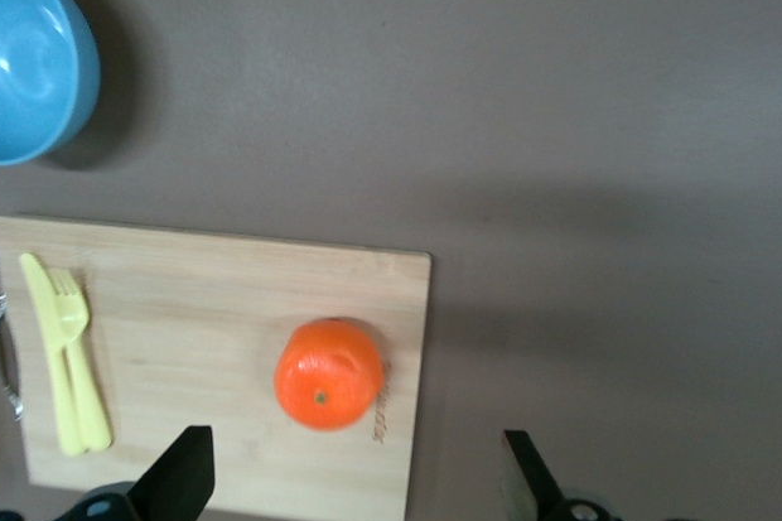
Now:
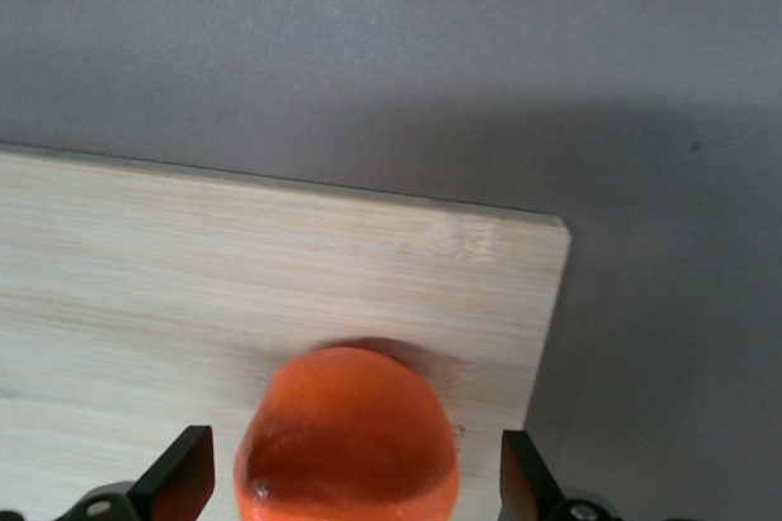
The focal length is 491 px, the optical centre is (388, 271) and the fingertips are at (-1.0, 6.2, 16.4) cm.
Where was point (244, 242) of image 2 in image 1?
[275, 270]
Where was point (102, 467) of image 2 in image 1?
[189, 406]
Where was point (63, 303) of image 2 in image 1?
[179, 307]
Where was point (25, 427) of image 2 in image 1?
[147, 382]
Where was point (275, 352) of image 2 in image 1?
[290, 327]
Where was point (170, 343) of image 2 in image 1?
[235, 326]
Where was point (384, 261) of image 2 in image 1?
[344, 277]
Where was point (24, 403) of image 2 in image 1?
[148, 367]
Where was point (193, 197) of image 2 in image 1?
[252, 249]
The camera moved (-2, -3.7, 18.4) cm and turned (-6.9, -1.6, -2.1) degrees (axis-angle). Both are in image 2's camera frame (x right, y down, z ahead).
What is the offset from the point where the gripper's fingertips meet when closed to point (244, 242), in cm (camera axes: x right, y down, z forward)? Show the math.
Match in image 1: (275, 270)
Lens distortion: small
Corrected for the turn = (275, 270) rotated by (6.9, 1.6, 2.1) degrees = (290, 207)
Disparity in x = 290 - 244 = 46 px
Pixels from centre = 290 - 388 = -98 px
Depth = (focal length * move right - pixels from centre * move ahead) / disparity = (491 * (-2) - (-98) * 18.4) / 46 = (-982 - (-1803.2)) / 46 = 821.2 / 46 = 17.9 cm
Right of the camera = (x - centre x) * depth / focal length = (244 - 388) * 17.9 / 491 = -5.2 cm
Down from the camera = (y - centre y) * depth / focal length = (242 - 271) * 17.9 / 491 = -1.1 cm
Offset = (right, down, depth) - fingertips = (-5.2, -1.1, 17.9) - (-1.0, 6.2, 16.4) = (-4.2, -7.3, 1.5) cm
Would closing now pinch that exact spot? no
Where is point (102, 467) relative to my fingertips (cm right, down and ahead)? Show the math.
Match in image 1: (189, 406)
Lens distortion: small
Corrected for the turn = (189, 406) rotated by (6.9, 1.6, 2.1) degrees = (206, 336)
Disparity in y = 336 - 467 = -131 px
Pixels from centre = 336 - 271 = 65 px
Depth = (focal length * move down - pixels from centre * move ahead) / disparity = (491 * (-3.7) - 65 * 18.4) / (-131) = (-1816.7 - 1196) / (-131) = -3012.7 / (-131) = 23.0 cm
Right of the camera: about -13.5 cm
Down from the camera: about 9.3 cm
Offset = (right, down, depth) - fingertips = (-13.5, 9.3, 23.0) - (-1.0, 6.2, 16.4) = (-12.5, 3.1, 6.6) cm
Would closing now pinch that exact spot? no
